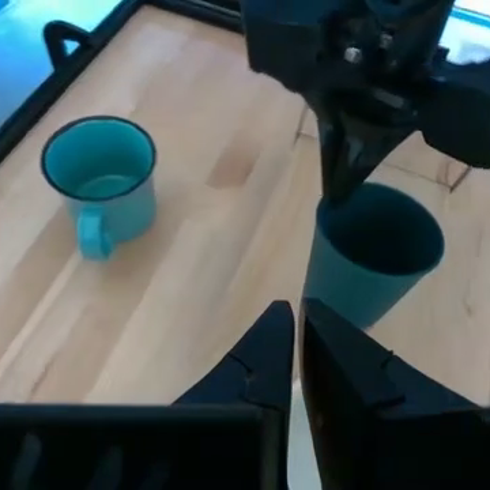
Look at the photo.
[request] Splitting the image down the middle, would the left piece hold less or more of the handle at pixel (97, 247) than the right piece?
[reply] more
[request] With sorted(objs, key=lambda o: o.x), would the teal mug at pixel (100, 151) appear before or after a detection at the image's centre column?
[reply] before
